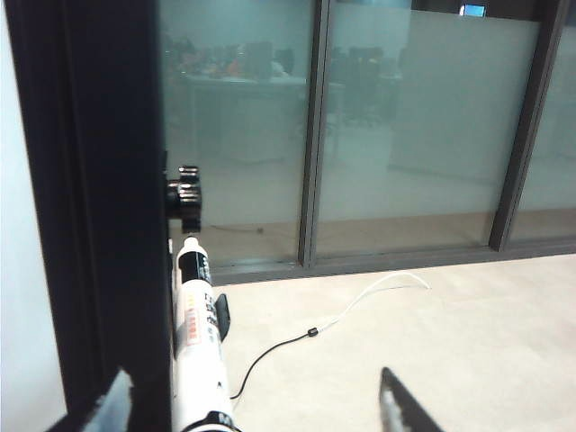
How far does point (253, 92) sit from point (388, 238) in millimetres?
932

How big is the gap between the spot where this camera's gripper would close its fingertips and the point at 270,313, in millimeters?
1594

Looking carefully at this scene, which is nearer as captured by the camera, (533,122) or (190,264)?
(190,264)

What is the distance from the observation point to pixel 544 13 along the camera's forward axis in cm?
169.3

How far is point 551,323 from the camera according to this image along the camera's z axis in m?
1.699

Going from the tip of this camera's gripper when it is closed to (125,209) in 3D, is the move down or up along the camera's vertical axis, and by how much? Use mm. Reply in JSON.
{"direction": "up", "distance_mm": 39}

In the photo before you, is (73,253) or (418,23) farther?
(418,23)

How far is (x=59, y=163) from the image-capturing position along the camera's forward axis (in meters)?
0.111

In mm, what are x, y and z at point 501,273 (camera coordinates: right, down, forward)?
(1061, 298, 2093)

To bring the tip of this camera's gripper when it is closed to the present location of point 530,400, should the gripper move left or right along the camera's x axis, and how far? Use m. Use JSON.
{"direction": "right", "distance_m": 0.756}

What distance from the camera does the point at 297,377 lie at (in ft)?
4.372

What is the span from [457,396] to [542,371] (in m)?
0.372

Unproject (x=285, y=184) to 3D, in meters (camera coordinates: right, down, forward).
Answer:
(-0.031, -0.124, 1.707)

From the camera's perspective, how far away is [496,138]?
1882 millimetres

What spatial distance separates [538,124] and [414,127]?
0.606 m

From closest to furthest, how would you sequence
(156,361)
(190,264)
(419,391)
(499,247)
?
(156,361) < (190,264) < (419,391) < (499,247)

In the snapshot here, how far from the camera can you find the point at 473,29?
5.399 ft

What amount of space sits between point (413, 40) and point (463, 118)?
16.91 inches

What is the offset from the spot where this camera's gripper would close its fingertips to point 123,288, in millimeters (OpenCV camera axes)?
(-41, -15, 25)

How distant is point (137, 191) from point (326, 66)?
59.90 inches

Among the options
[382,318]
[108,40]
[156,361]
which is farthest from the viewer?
[382,318]

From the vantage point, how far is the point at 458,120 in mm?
1791

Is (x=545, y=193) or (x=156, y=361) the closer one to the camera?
(x=156, y=361)

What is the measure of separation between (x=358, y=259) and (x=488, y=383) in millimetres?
750

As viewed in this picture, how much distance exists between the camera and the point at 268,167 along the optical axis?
1.659 meters

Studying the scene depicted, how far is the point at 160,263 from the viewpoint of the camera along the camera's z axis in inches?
4.78

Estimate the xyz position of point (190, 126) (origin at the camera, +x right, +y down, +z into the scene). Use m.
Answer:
(-0.380, -0.326, 1.515)
